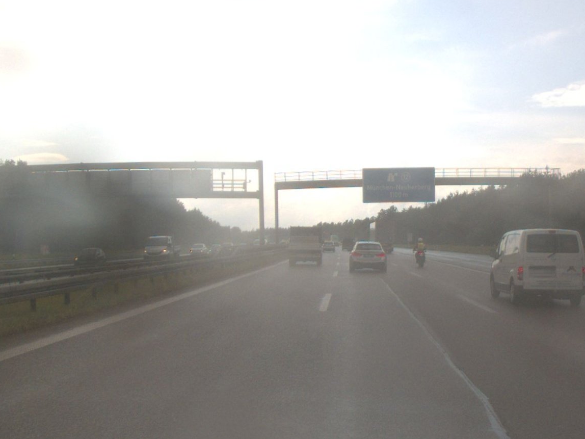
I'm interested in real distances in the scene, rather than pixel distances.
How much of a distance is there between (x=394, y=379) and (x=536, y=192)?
413 inches

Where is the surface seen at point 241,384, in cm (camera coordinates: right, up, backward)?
(-53, -165, -873)

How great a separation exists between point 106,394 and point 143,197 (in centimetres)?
6729

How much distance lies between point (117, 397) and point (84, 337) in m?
5.05

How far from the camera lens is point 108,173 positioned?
7489 cm

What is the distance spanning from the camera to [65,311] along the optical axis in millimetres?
16175

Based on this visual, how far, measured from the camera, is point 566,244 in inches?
721

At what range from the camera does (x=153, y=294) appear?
2296 centimetres

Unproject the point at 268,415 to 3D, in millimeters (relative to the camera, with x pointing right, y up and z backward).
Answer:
(-206, -1625, -7193)

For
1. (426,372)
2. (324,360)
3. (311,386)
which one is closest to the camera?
(311,386)

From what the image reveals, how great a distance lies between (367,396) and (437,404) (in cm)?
68

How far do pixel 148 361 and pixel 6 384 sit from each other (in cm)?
198

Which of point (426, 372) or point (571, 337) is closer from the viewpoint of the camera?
point (426, 372)

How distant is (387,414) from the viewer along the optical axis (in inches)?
281

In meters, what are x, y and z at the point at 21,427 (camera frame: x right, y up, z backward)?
(-2.16, -1.58, -6.75)

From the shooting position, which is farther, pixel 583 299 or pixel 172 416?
pixel 583 299

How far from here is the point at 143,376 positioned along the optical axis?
917 centimetres

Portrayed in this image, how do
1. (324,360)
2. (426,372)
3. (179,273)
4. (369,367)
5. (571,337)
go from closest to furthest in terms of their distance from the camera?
(426,372) → (369,367) → (324,360) → (571,337) → (179,273)

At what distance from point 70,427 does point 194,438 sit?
3.94ft

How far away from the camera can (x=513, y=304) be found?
18.3m

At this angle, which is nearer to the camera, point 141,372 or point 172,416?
point 172,416

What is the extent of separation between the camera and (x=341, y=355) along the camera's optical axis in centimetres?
1091

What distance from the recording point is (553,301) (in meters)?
18.1
